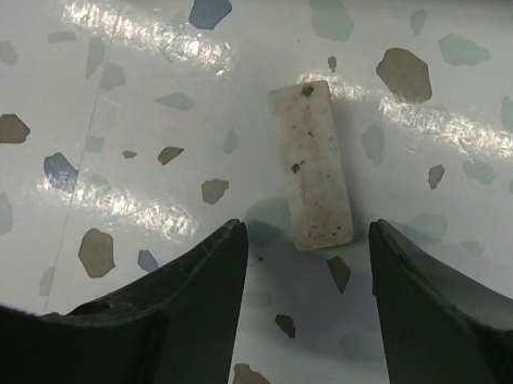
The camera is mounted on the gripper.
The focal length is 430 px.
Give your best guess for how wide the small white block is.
1.9cm
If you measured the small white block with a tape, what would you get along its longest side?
5.4cm
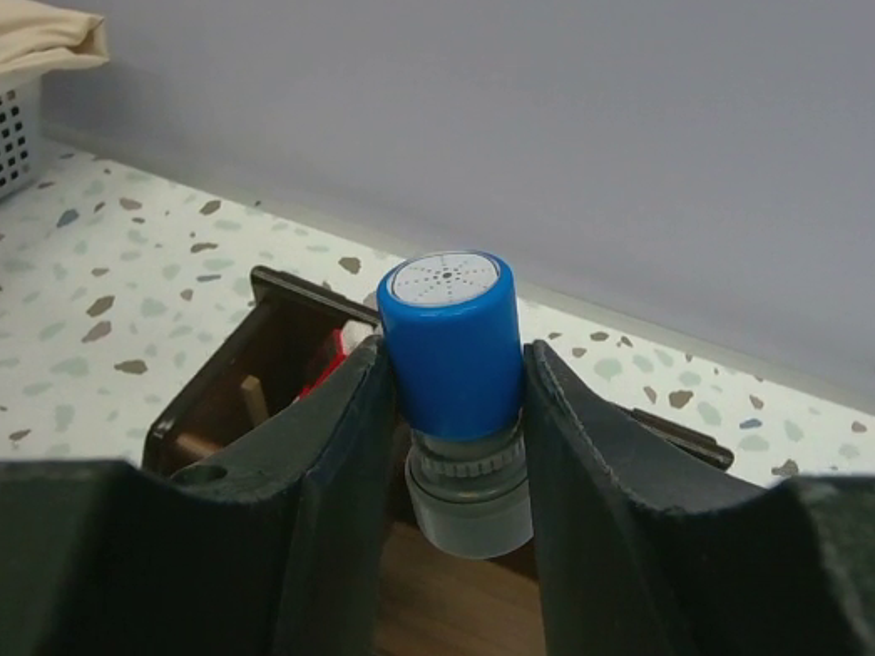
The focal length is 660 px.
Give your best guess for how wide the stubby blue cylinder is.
2.6cm
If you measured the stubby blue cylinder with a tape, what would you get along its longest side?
3.9cm
